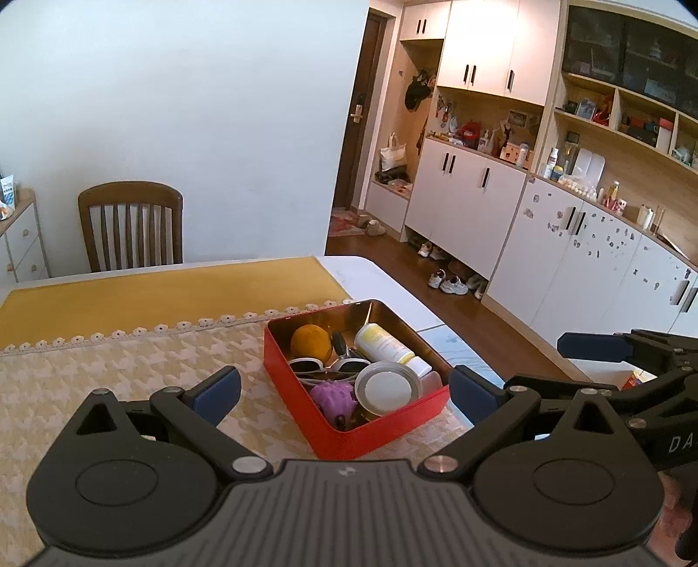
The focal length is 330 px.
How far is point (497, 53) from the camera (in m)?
1.60
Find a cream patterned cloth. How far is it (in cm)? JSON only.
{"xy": [146, 363], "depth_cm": 36.1}
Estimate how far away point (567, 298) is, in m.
1.60
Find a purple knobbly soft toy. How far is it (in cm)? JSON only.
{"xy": [335, 400], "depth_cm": 31.7}
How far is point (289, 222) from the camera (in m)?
1.39
